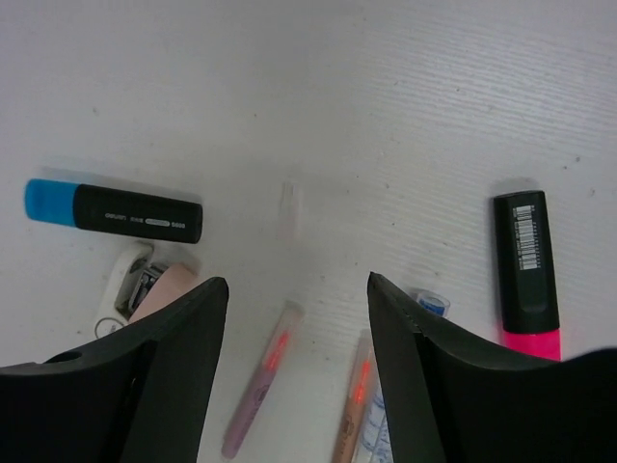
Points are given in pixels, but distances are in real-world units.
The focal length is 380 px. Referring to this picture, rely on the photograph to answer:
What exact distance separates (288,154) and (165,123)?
73mm

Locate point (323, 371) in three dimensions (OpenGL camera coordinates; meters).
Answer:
(0.008, -0.086, -0.237)

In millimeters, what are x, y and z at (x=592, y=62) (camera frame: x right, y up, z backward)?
(133, 81, -178)

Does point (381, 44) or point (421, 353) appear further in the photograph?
point (381, 44)

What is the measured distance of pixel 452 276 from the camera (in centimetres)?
21.1

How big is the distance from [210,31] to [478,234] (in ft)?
0.587

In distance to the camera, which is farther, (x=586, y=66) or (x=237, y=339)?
(x=237, y=339)

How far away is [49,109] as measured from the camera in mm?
222

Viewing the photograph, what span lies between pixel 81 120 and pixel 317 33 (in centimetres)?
14.5

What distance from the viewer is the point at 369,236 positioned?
213 millimetres

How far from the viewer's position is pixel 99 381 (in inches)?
2.36

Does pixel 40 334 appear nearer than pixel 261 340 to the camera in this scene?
No

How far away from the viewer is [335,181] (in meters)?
0.208

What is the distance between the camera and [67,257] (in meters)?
0.244

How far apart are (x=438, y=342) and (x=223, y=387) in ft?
0.674

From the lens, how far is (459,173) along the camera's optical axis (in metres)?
0.198

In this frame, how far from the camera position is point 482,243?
0.671 ft
